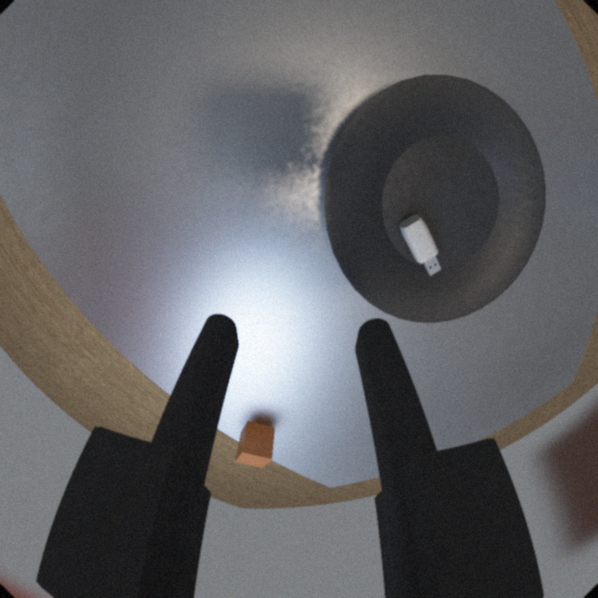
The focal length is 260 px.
Out of pixel (60, 314) and the plate near (443, 179), closest to the camera is the plate near (443, 179).
From the viewpoint of this photo, the block near (255, 444) is 23.7 cm away.
From the plug near (421, 242) to the plate near (443, 179) it is 4.0 cm.
Taking depth into account, pixel (358, 24) and the block near (255, 444) are 34.6 cm apart.
The real-world distance between pixel (531, 405) and pixel (267, 110) is approximately 50.0 cm.
